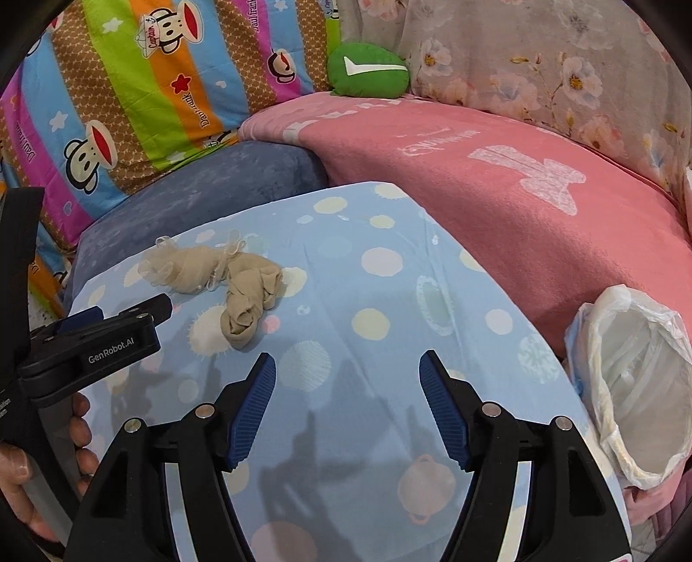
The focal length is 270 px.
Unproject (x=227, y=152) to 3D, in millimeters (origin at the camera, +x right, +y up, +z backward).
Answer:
(-401, 460, -744)

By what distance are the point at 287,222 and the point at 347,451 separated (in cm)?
30.3

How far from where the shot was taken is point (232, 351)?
23.0 centimetres

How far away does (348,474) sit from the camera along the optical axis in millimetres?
156

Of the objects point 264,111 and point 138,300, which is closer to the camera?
point 138,300

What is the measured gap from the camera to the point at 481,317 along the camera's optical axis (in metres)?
0.23

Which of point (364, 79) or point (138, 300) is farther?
point (364, 79)

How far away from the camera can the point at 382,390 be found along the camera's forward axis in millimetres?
198

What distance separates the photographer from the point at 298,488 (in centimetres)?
15.0

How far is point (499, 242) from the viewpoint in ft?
1.18

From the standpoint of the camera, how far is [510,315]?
23.0cm

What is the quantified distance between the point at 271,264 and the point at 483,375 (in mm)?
230

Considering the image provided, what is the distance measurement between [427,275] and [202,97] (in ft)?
2.92

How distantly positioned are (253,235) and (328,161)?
1.132ft

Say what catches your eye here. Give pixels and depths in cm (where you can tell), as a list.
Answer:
- white lined trash bin [627, 389]
- stocking [247, 294]: 23.2 cm

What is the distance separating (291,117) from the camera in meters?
0.71

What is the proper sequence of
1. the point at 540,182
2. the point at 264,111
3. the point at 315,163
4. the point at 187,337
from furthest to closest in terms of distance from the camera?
the point at 264,111 → the point at 315,163 → the point at 540,182 → the point at 187,337

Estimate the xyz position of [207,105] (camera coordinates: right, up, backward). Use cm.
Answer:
(-46.4, 61.5, -64.0)
